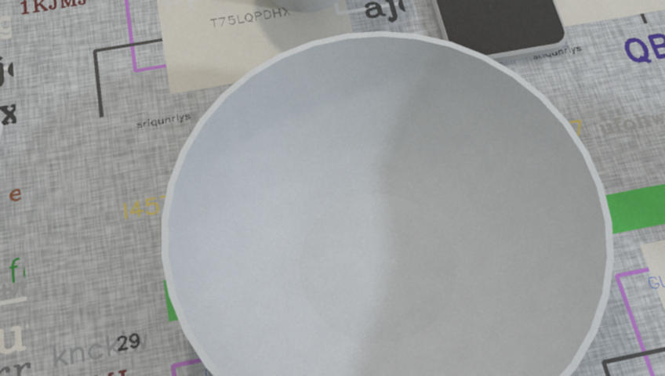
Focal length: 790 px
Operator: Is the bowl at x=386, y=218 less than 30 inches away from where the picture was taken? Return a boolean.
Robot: True
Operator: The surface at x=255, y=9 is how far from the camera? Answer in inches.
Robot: 18.2 inches
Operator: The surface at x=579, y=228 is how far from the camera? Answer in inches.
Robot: 14.1 inches
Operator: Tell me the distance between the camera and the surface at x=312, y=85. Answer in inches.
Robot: 15.4 inches
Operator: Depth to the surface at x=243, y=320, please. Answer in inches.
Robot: 14.4 inches
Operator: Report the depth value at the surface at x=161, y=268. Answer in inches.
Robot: 15.8 inches
